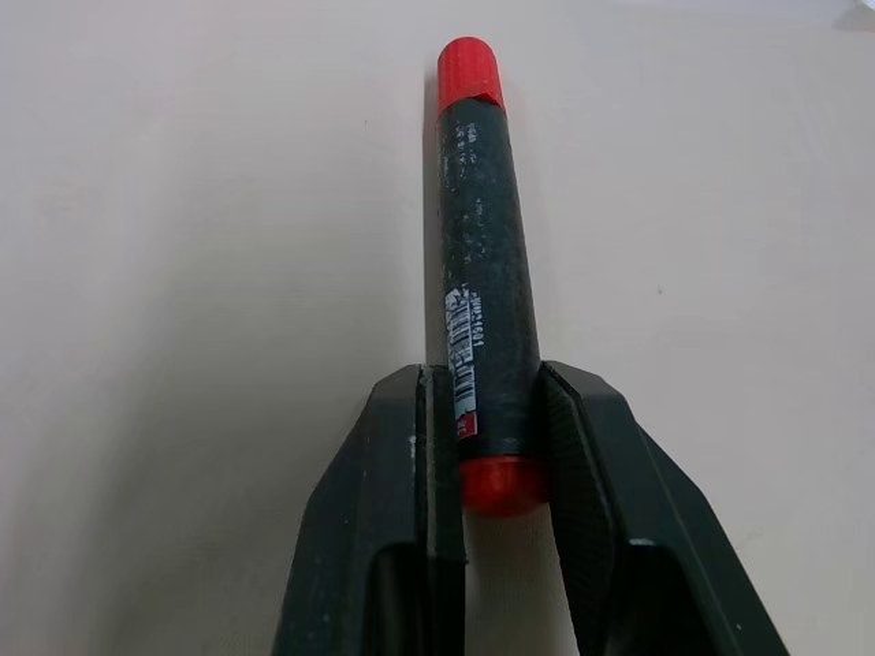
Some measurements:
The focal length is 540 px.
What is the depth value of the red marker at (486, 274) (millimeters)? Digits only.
97
